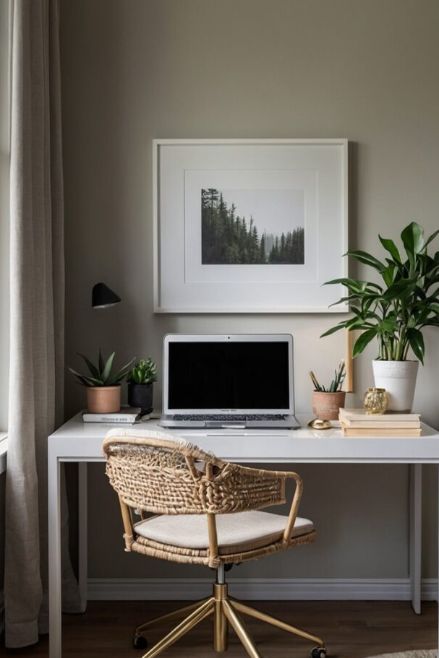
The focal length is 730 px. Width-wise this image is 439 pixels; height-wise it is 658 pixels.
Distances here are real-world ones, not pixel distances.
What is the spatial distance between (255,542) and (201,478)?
31 centimetres

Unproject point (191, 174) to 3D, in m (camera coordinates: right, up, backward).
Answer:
(-0.12, 0.64, -3.04)

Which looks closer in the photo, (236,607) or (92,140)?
(236,607)

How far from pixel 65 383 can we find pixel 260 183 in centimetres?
117

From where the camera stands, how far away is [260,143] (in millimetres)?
3016

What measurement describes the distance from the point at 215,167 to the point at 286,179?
294mm

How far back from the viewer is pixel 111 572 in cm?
310

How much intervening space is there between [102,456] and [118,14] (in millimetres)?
1827

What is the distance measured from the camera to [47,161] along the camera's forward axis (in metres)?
2.78

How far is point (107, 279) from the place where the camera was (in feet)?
10.1

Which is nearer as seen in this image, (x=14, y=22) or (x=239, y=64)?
(x=14, y=22)

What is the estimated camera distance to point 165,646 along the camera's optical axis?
2364 mm

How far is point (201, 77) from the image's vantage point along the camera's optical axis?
120 inches

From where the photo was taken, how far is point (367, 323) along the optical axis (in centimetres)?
281

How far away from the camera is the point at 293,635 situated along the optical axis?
8.93ft

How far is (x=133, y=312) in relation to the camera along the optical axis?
10.1 feet

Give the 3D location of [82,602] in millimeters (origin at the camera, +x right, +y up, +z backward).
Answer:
(-547, -1095, -2946)

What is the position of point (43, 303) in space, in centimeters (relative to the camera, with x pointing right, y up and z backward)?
(-64, 9, -267)

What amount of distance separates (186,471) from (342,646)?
3.29 ft

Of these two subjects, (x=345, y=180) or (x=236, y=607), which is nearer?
(x=236, y=607)

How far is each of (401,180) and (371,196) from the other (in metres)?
0.14
